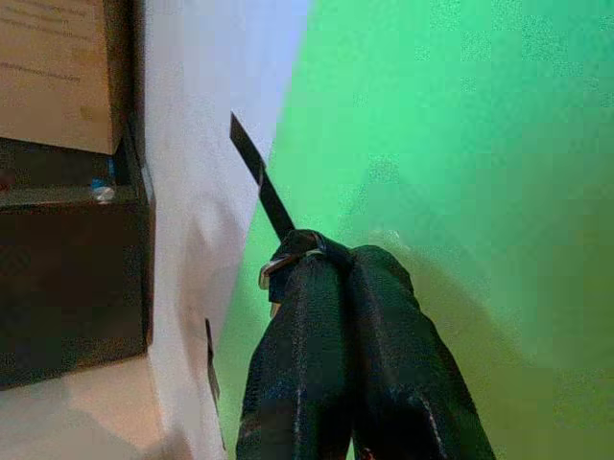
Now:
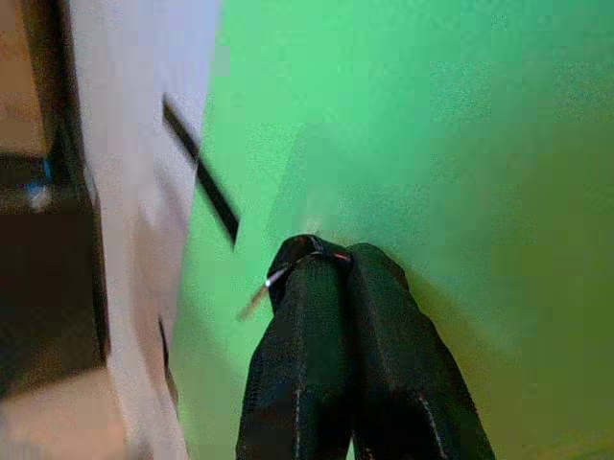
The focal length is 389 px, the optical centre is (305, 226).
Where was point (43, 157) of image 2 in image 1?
[108, 157]
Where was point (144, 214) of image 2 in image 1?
[200, 218]
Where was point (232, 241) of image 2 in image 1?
hidden
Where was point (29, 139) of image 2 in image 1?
[97, 138]
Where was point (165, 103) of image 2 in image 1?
[231, 121]
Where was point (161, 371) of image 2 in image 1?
[203, 365]
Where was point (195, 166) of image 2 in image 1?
[259, 179]
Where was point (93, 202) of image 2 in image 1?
[149, 202]
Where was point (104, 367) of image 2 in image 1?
[144, 355]
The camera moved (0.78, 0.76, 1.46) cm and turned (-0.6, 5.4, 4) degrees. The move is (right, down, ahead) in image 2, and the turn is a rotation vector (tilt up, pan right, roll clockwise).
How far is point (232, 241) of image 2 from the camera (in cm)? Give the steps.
In image 1: hidden, so can't triangulate
Depth by eye ≈ 17.9 cm
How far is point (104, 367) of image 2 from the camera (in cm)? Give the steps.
In image 1: (144, 355)
Lens distortion: small
Corrected for the turn = (144, 355) rotated by (0.6, -5.4, -4) degrees = (110, 369)
Shift in x = 110 - 104 = 6 px, too small to triangulate
Depth by eye ≈ 82.6 cm
